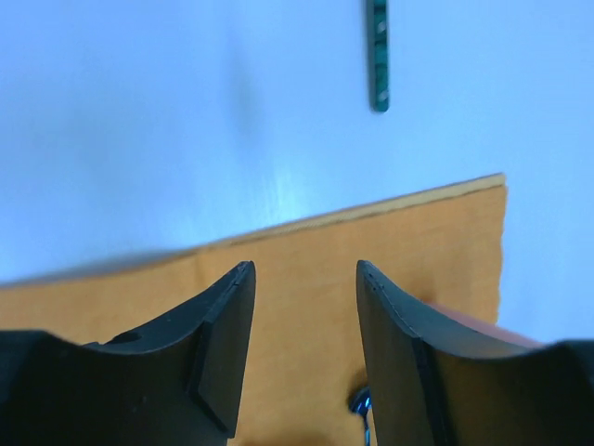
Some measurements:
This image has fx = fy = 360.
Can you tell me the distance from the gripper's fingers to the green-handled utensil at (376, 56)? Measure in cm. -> 18.2 cm
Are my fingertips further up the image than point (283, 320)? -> yes
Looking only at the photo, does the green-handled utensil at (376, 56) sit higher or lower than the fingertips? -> higher
